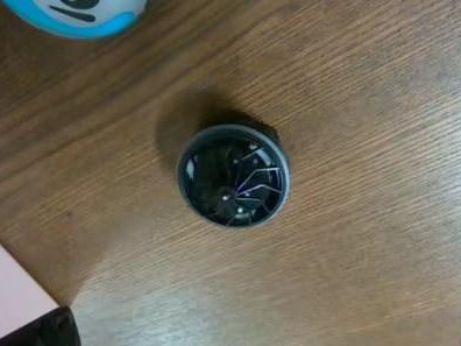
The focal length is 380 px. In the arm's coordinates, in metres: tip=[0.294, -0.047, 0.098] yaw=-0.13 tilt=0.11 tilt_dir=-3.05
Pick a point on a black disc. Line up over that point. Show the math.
Black disc: pixel (234, 176)
Where the gripper would land: (280, 184)
Gap right in the image ≈ -0.021 m
Gap up in the image ≈ 0.004 m
Image right, in the arm's axes = (cos(yaw), sin(yaw)) = (cos(-0.13), sin(-0.13)) = (0.992, -0.130)
Image up, in the arm's axes = (-sin(yaw), cos(yaw)) = (0.130, 0.992)
Move = gap right × image right + gap up × image up = -0.021 × (0.992, -0.130) + 0.004 × (0.130, 0.992) = (-0.020, 0.007) m
New position = tip + move = (0.294, -0.047) + (-0.020, 0.007) = (0.274, -0.040) m
Length of the move = √((-0.020)² + 0.007²) = 0.021 m
Lined up already (within 0.02 m)? 0.021 ≥ 0.02, so no
